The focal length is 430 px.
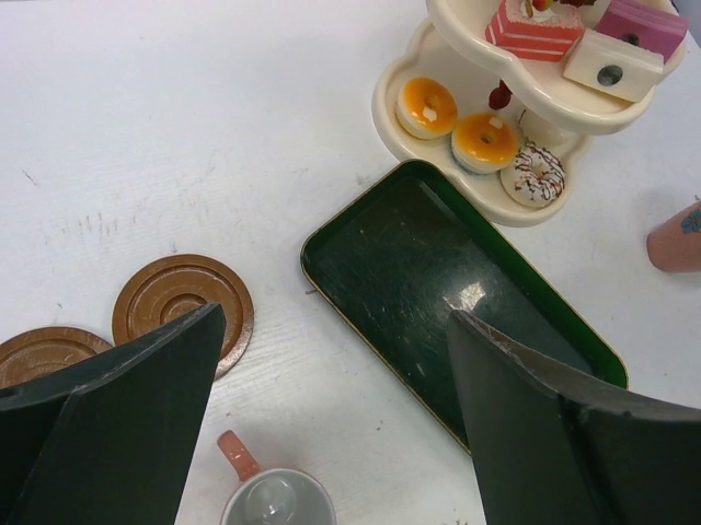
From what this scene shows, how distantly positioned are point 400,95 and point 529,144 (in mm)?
153

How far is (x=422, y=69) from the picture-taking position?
1.597 ft

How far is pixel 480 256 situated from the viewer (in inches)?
17.33

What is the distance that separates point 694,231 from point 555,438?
49.1cm

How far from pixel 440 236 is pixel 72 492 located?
397mm

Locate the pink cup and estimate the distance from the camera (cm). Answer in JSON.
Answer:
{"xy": [274, 499], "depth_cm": 30.9}

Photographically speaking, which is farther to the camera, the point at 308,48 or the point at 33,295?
the point at 308,48

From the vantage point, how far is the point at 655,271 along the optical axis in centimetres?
49.6

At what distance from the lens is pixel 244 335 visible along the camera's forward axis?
354mm

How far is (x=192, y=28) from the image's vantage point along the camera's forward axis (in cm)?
44.2

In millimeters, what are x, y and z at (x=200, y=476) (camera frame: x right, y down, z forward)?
(-111, 158, 323)

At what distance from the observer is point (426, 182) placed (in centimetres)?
44.8

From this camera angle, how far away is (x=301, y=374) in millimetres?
363

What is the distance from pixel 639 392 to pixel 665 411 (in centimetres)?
46.6

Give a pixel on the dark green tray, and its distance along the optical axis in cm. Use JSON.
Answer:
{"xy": [438, 273], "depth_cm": 42.2}

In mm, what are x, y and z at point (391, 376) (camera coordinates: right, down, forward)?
(38, 97, 382)

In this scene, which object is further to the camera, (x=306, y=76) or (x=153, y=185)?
(x=306, y=76)

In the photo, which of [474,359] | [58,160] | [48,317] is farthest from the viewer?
[58,160]

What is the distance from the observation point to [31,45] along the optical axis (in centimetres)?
39.3
